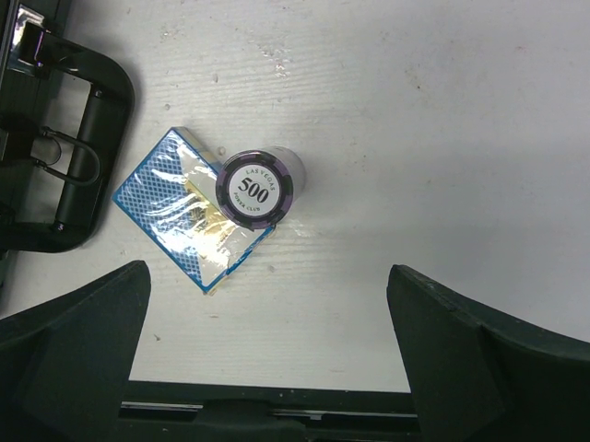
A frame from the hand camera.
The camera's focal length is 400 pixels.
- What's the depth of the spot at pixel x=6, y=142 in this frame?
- 8.8 inches.
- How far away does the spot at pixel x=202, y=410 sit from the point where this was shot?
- 12.4 inches.
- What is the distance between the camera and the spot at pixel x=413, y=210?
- 10.3 inches.
